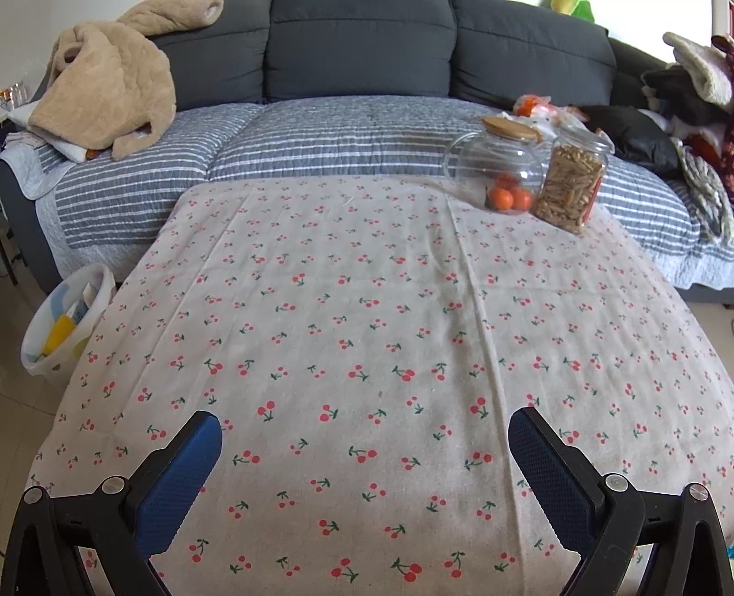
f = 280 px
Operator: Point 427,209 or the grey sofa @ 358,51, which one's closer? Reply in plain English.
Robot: Comparing the grey sofa @ 358,51 with point 427,209, the nearer to the camera is point 427,209.
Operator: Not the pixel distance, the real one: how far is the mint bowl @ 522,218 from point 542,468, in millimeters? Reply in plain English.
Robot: I can't answer that: there isn't a mint bowl in the photo.
